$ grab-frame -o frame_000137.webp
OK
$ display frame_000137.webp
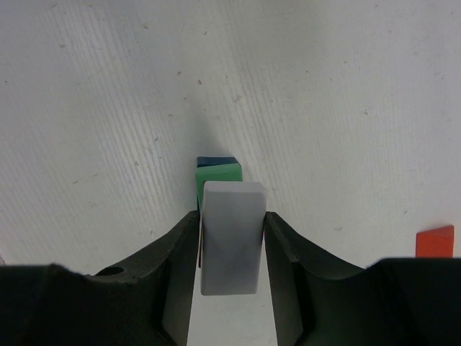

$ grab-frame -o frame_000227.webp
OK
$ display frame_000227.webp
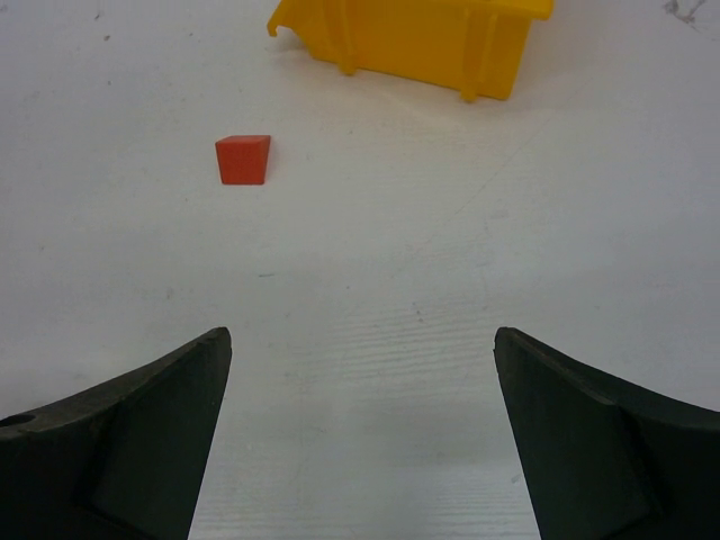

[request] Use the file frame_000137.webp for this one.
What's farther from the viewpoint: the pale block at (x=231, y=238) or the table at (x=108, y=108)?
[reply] table
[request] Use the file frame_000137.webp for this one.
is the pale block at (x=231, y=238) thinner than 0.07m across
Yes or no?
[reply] Yes.
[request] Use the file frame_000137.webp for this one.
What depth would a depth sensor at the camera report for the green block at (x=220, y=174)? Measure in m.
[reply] 0.179
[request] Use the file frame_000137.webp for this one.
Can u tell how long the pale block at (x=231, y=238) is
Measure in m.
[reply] 0.058
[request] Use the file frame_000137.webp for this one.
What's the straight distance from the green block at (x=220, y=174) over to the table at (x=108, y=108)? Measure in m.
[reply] 0.096
